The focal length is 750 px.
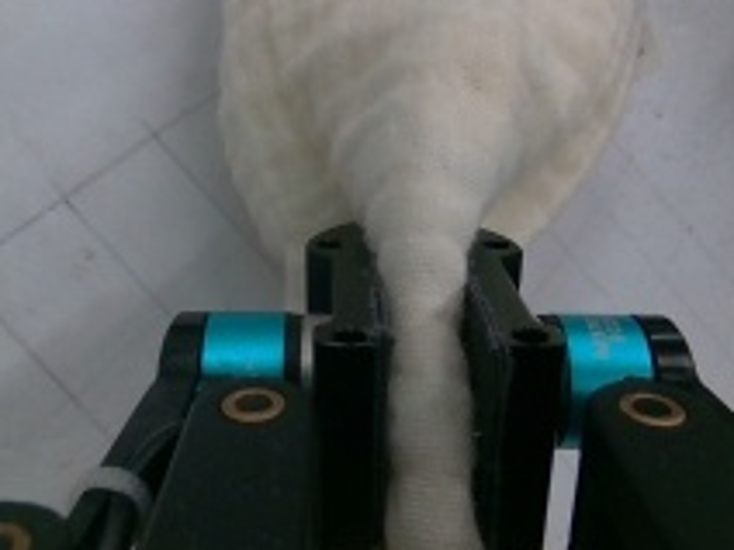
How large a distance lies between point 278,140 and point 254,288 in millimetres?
32

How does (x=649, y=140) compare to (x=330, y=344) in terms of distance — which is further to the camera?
(x=649, y=140)

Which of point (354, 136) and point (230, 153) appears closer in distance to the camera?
point (354, 136)

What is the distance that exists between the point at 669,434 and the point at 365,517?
0.107 feet

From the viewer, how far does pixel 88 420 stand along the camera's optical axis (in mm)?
107

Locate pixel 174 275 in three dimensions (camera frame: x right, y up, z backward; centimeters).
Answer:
(-3.1, 0.0, -12.1)

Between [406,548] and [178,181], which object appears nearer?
[406,548]

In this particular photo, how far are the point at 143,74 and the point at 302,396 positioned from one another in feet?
0.265

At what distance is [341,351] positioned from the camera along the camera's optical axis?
7.6cm

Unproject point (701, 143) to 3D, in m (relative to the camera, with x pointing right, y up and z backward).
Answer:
(0.094, 0.037, -0.214)

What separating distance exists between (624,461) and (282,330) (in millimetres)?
37

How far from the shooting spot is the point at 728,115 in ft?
0.747

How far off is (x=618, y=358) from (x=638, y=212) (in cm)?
12.1

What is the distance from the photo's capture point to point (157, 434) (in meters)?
0.072

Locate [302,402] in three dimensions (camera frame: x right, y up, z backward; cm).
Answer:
(-0.6, -1.2, -7.1)

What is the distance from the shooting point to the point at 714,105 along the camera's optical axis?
0.739ft

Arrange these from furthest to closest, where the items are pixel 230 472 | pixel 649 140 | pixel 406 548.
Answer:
1. pixel 649 140
2. pixel 406 548
3. pixel 230 472

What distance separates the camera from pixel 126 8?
13.1cm

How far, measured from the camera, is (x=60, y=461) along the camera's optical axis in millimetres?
103

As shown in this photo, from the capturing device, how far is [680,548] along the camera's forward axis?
55 mm

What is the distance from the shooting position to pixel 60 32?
0.123 metres

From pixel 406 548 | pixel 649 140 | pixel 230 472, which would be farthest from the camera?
pixel 649 140
